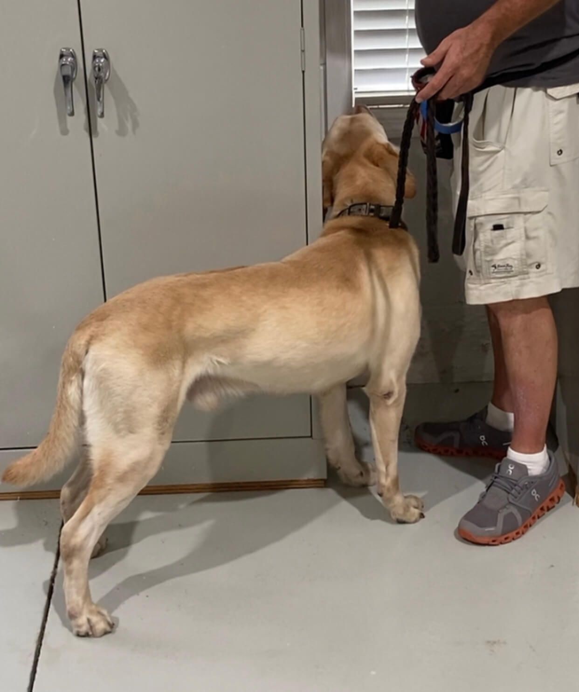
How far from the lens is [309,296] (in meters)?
1.91

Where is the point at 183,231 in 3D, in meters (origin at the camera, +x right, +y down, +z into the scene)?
(-0.27, -0.29, 2.21)

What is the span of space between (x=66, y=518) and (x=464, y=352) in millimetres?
1600

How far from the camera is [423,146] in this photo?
217cm

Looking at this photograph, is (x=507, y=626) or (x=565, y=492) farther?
(x=565, y=492)

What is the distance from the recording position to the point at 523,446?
2.21 m

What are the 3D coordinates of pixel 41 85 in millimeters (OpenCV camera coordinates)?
(-596, -627, 2082)

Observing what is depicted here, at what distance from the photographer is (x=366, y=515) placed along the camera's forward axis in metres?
2.29

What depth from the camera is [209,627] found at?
1869 mm

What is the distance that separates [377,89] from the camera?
2.83 metres

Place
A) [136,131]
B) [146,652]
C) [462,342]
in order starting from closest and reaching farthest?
[146,652] < [136,131] < [462,342]

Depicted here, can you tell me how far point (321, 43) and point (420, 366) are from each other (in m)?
1.16

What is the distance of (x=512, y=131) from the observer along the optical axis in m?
1.95

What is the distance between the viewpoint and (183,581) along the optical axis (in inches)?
80.0

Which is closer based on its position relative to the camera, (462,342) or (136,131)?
(136,131)

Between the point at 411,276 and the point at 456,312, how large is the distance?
0.99 meters

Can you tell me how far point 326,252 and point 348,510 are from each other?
721 millimetres

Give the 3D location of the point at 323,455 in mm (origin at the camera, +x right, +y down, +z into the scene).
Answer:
(95, 301, 2393)

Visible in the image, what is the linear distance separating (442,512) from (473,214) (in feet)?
2.60

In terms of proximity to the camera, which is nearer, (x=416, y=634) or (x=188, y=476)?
(x=416, y=634)

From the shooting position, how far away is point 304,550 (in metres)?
2.14

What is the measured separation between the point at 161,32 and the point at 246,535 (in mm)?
1255

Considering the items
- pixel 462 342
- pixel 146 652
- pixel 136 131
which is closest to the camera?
pixel 146 652
